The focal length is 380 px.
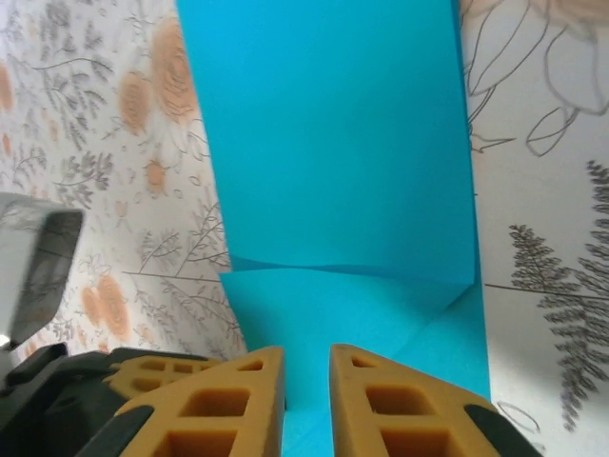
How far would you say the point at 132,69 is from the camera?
179mm

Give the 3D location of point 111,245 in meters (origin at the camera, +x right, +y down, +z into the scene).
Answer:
(-0.122, 0.011, 0.234)

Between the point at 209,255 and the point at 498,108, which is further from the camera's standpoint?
the point at 209,255

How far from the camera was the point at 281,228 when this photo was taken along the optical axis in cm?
13.4

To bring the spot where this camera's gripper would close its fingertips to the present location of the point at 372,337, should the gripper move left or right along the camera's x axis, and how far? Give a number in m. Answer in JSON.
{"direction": "right", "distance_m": 0.020}

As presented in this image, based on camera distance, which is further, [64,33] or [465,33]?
[64,33]

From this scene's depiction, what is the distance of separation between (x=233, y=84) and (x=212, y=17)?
0.085ft

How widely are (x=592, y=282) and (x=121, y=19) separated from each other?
0.687ft

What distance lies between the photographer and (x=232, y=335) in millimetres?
168

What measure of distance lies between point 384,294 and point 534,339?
3.9 cm

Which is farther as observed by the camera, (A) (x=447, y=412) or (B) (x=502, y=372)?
(B) (x=502, y=372)

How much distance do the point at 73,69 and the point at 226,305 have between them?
174 mm

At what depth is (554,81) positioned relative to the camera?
7.6 centimetres

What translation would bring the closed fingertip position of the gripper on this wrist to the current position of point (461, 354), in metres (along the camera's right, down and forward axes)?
(0.041, 0.000, 0.007)

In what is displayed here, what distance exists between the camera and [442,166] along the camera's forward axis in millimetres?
94

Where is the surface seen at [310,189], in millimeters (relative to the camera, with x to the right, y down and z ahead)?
(2, -12, 123)

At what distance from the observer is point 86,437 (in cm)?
11.2

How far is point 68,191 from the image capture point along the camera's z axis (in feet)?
0.87

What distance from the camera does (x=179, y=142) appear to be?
0.17 meters

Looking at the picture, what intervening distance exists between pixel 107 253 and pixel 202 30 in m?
0.16

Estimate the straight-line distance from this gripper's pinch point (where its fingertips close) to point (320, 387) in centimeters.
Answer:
4.9

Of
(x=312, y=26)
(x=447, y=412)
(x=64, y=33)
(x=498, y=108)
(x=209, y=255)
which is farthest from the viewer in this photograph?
(x=64, y=33)

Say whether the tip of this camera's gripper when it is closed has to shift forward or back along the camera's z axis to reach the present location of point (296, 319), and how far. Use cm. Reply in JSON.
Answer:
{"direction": "forward", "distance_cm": 4.5}

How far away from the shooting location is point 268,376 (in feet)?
0.24

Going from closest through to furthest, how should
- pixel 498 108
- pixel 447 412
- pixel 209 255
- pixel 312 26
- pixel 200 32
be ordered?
pixel 447 412
pixel 498 108
pixel 312 26
pixel 200 32
pixel 209 255

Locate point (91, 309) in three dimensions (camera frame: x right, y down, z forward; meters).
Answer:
(-0.162, 0.062, 0.283)

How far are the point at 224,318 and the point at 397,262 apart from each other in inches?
3.70
